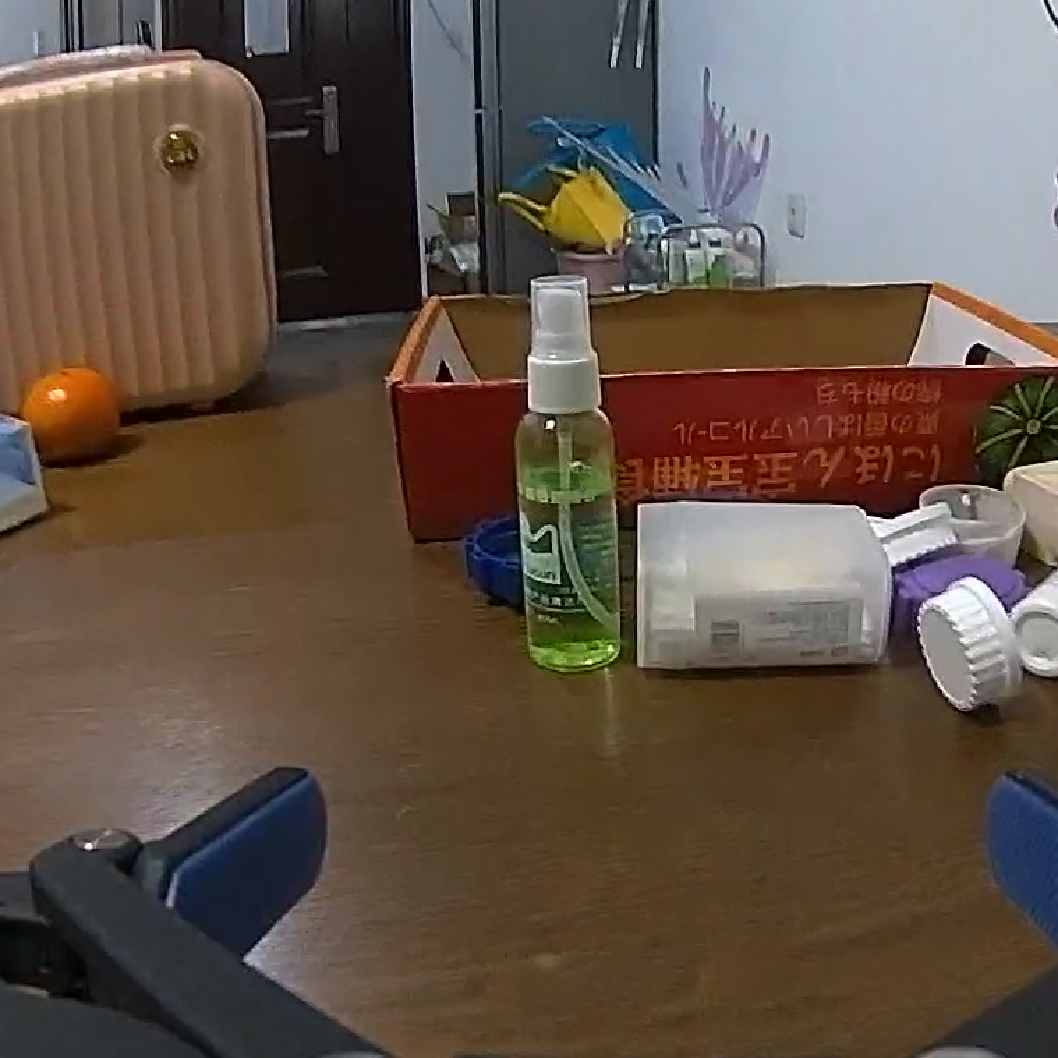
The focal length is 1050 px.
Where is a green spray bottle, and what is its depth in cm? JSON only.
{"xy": [568, 485], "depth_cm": 32.2}
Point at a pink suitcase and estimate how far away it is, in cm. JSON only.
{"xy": [73, 208], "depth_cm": 56.9}
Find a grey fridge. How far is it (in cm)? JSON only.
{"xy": [544, 0], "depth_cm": 289.2}
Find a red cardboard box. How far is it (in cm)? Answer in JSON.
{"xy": [785, 391], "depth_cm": 43.8}
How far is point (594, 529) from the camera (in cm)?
32.9
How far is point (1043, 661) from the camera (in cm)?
33.1
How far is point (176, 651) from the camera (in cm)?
35.3
